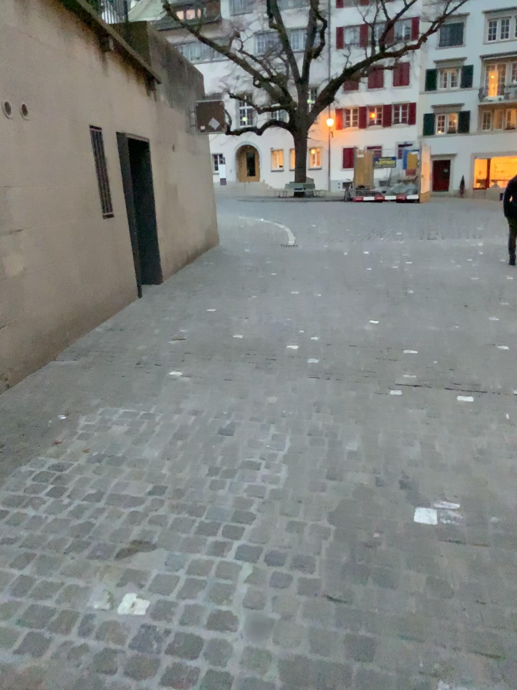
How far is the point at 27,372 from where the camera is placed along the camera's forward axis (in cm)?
408

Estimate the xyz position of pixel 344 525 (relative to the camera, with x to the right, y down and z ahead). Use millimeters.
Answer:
(351, 756, 2285)

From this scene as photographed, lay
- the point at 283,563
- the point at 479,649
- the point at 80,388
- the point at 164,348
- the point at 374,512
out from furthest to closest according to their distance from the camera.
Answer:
1. the point at 164,348
2. the point at 80,388
3. the point at 374,512
4. the point at 283,563
5. the point at 479,649

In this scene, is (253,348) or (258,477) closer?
(258,477)

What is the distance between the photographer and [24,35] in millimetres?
4359

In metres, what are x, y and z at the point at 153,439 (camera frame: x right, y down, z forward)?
(-0.56, 0.55, 3.06)

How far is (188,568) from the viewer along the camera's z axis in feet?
6.63

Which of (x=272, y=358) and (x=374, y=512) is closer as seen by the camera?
(x=374, y=512)

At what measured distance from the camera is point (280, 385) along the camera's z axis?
386cm

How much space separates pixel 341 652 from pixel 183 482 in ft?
3.74

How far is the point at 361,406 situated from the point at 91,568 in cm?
195

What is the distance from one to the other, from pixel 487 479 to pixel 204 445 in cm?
140

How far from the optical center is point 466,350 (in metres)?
4.62

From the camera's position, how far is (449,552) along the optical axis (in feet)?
6.96

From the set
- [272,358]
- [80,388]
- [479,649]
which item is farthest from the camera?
[272,358]

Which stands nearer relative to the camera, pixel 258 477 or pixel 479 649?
pixel 479 649

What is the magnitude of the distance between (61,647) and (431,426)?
222cm

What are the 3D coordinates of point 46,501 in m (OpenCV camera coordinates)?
(-0.91, 0.71, 2.45)

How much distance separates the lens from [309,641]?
171 centimetres

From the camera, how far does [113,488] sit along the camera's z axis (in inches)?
101

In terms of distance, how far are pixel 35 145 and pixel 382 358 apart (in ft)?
10.3

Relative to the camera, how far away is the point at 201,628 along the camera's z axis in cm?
175

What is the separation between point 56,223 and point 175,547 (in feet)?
11.0
